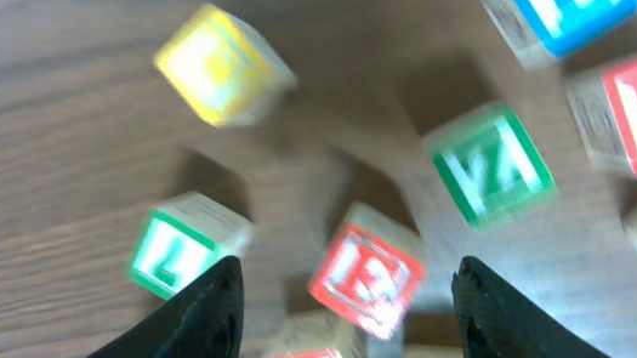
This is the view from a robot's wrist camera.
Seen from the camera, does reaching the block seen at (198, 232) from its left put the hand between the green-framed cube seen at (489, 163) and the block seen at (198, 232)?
No.

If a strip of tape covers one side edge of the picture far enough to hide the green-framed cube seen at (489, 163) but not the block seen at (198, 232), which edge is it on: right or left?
Right.

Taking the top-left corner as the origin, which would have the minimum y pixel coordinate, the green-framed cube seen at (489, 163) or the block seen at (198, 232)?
The green-framed cube.

